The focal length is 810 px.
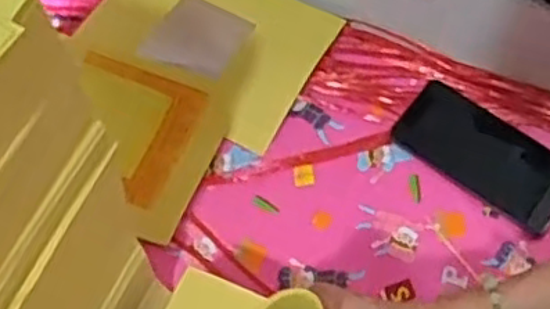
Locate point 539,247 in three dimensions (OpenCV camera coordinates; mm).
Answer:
(231, 81, 691)

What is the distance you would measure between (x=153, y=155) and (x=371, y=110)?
0.688 ft

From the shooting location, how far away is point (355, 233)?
2.338 ft

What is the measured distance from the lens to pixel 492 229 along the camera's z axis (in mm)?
697

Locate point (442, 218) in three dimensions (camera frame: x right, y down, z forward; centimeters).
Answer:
(14.9, 5.6, 70.9)

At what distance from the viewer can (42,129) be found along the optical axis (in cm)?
43.1

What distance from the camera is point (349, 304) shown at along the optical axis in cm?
48.5

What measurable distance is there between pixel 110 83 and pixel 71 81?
0.365 metres

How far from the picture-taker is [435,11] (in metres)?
0.723

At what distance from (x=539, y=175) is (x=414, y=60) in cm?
20.4

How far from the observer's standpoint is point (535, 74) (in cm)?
71.9

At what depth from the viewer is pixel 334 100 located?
0.774 meters

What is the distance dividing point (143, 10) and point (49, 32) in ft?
1.462

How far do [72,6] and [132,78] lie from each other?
129 mm

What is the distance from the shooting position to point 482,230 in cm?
69.7

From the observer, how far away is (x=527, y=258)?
68.9cm

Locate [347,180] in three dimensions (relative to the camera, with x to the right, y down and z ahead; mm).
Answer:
(67, 24, 741)

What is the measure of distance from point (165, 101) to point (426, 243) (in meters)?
0.278
